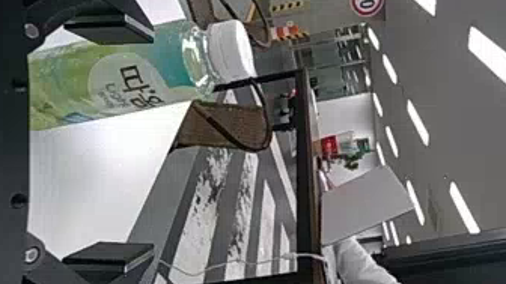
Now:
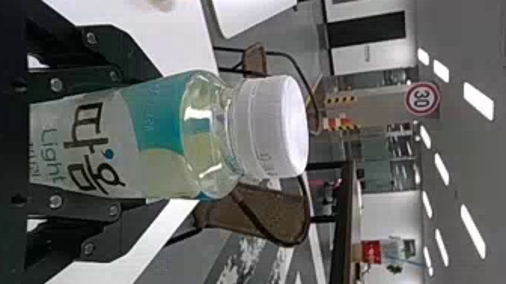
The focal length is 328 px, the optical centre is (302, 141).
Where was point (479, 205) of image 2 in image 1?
[423, 99]
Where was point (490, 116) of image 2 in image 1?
[432, 12]
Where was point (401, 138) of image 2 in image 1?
[350, 43]
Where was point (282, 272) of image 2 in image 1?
[250, 181]
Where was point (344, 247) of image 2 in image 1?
[305, 144]
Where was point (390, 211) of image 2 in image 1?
[344, 114]
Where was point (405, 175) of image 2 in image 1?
[357, 79]
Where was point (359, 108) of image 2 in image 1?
[305, 14]
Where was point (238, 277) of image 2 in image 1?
[212, 189]
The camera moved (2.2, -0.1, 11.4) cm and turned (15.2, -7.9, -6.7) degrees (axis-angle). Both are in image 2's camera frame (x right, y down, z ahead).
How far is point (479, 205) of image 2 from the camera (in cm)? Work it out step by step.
Same point in image 1: (423, 99)
Lens distortion: small
Without the rotation = (423, 99) rotated by (-15.2, 7.9, 6.7) degrees = (478, 205)
Shift in x = 478 - 479 = -1 px, too small to triangulate
Depth by eye: about 506.4 cm
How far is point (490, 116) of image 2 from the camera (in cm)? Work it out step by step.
Same point in image 1: (432, 12)
Lens distortion: small
Without the rotation = (432, 12) rotated by (-15.2, 7.9, 6.7) degrees = (487, 118)
Shift in x = 487 - 490 = -3 px, too small to triangulate
Depth by eye: about 434.5 cm
